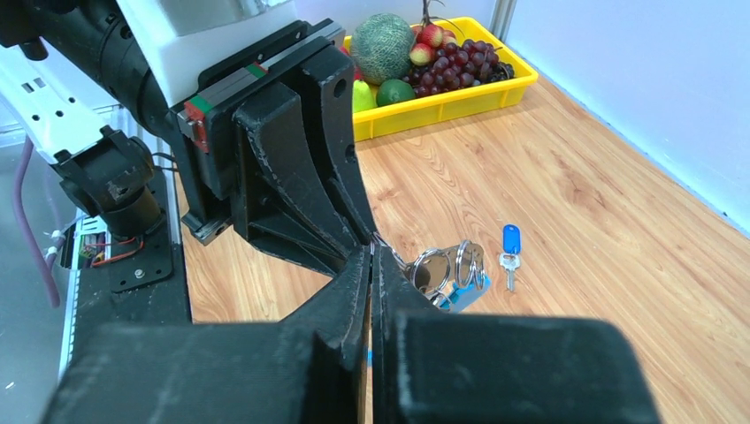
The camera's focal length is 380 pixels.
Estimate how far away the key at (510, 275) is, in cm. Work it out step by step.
Physical size ≈ 4.7 cm
Edges: (510, 254), (510, 290)
Size in pixels = 290 - 254 = 36 px
Depth = focal length × physical size / size in pixels = 380 × 4.7 / 36 = 49.6 cm
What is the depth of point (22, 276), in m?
0.460
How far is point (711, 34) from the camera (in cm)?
50.6
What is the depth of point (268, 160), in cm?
12.9
